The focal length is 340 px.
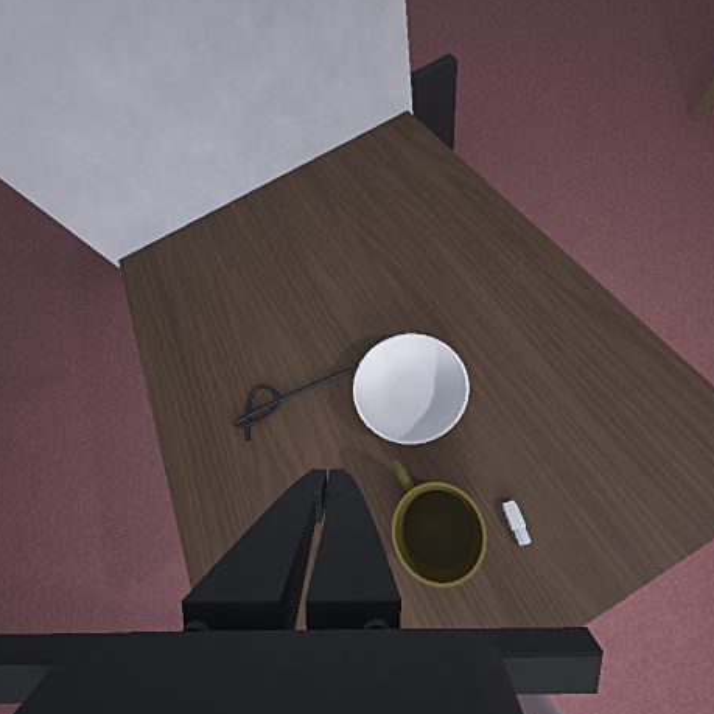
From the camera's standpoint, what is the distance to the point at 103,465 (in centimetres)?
134.7

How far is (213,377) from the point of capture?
51.5 centimetres

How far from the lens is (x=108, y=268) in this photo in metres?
1.796

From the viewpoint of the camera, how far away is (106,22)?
0.425m

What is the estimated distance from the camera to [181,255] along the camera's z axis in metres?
0.635

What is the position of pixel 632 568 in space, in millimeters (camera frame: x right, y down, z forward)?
(269, 205, 322)

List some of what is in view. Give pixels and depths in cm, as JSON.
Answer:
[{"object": "mug", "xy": [437, 532], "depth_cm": 36.9}, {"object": "bowl", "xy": [411, 389], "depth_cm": 43.8}, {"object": "plug", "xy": [515, 521], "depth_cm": 35.0}]

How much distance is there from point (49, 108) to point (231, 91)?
9.16 inches

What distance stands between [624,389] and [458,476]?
0.725 ft

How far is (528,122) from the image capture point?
5.246 ft

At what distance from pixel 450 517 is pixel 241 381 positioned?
327 mm

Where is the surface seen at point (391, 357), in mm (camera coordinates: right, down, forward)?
(46, -1, 450)

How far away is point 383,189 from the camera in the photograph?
0.597 metres

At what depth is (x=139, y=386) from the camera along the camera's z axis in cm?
145.9

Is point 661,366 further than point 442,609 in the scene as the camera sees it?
Yes

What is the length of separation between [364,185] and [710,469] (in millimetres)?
615
